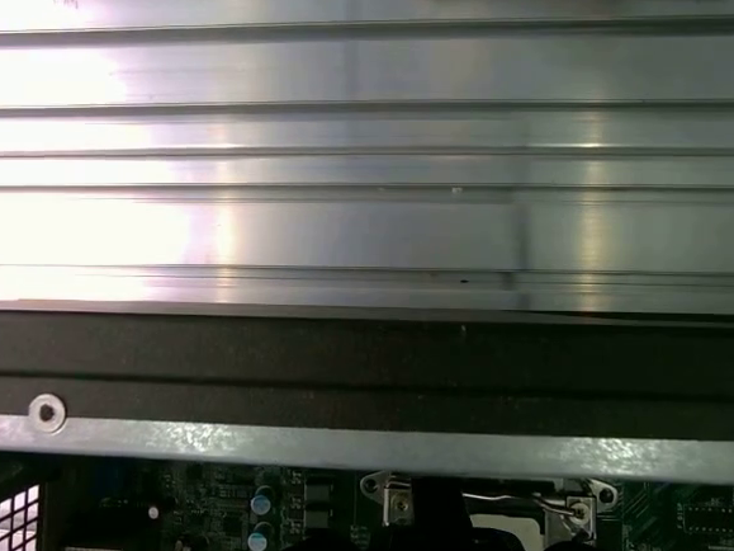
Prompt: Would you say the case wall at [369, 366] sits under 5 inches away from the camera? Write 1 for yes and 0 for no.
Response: 1

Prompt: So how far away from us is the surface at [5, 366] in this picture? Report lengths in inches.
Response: 2.6 inches.

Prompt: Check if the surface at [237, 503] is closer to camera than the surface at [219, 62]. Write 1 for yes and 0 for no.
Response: 1

